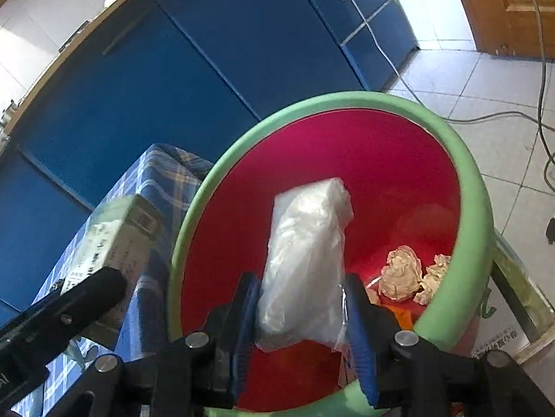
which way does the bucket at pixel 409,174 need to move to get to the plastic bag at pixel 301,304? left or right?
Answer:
Left.
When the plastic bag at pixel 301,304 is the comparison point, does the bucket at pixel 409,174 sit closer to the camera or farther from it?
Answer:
Farther.
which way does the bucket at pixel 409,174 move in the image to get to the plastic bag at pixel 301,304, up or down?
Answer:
Down.
